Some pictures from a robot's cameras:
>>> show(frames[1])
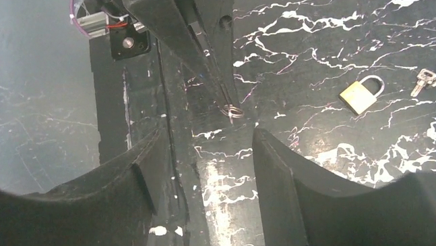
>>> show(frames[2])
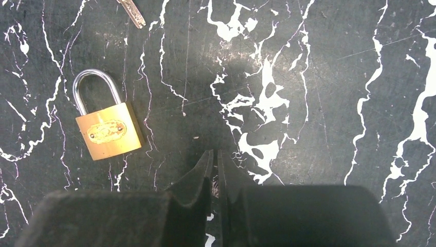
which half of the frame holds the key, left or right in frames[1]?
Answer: Right.
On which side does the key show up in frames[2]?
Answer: Left.
